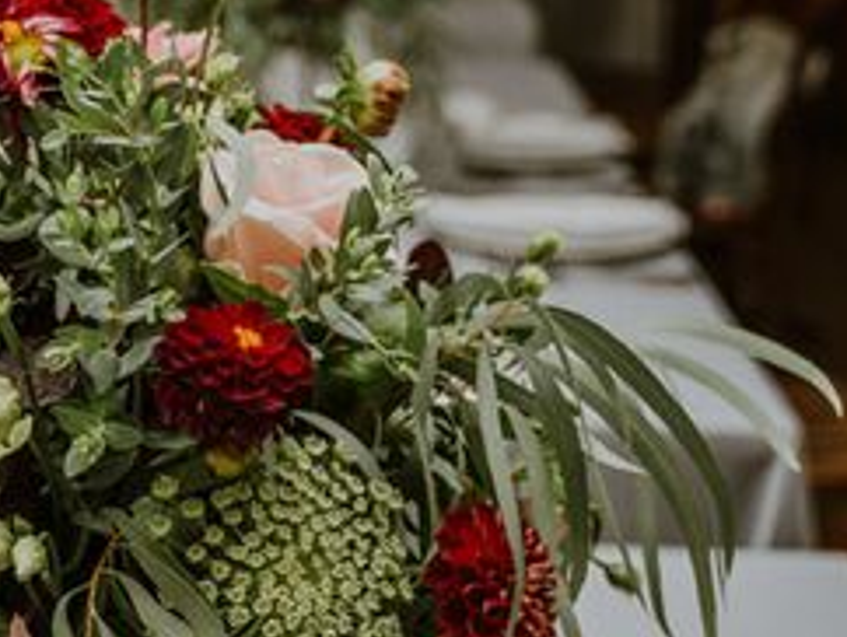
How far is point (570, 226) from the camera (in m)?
3.524
